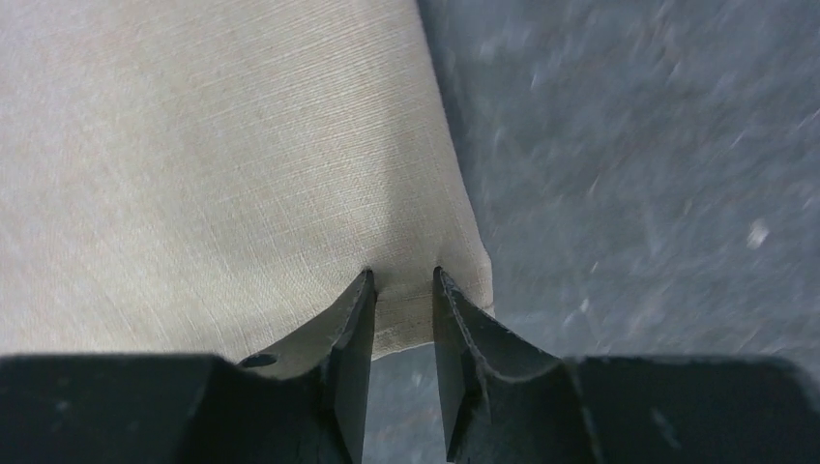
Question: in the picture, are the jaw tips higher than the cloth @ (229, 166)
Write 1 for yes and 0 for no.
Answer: 0

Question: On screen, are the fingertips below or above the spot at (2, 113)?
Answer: below

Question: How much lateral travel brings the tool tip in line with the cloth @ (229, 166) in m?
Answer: 0.057 left

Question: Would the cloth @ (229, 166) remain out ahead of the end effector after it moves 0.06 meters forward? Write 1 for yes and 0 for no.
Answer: 0

